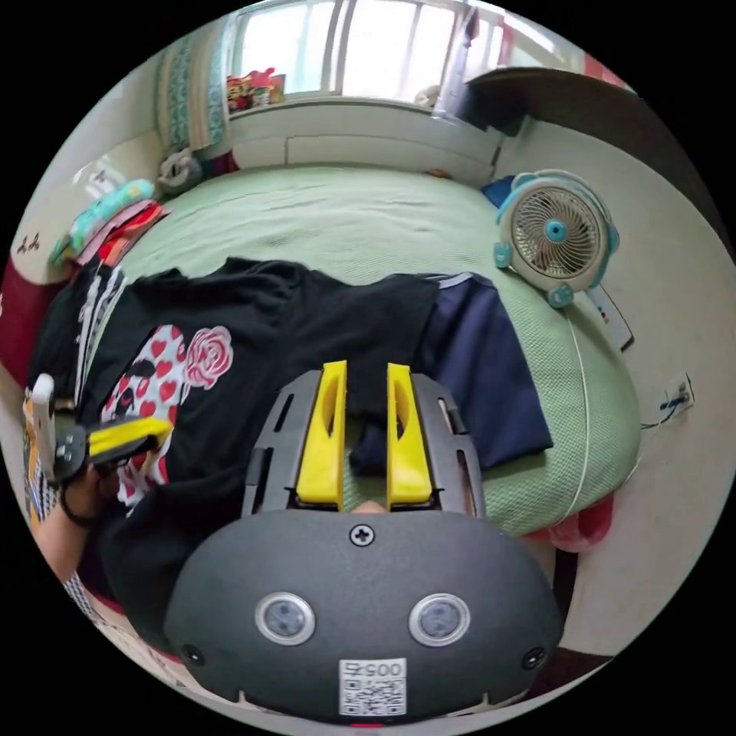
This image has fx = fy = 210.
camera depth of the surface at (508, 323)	29.2 centimetres.
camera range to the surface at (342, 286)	31.1 centimetres.
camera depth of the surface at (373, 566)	3.8 centimetres.
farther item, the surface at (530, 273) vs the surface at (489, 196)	The surface at (489, 196).
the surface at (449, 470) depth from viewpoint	6.5 centimetres.
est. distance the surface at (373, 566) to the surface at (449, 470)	4.0 centimetres.
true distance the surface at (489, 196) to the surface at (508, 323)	102.1 centimetres.
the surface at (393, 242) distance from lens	40.3 centimetres.
